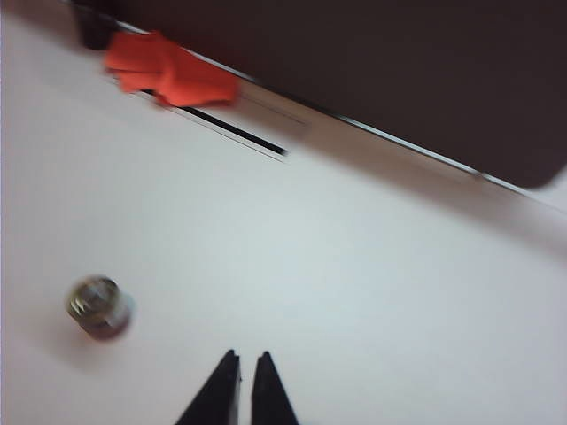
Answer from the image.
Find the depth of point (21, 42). 32.3 inches
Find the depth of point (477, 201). 27.0 inches
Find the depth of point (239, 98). 30.7 inches
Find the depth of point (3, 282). 20.6 inches
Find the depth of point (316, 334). 20.6 inches
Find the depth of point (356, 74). 26.4 inches
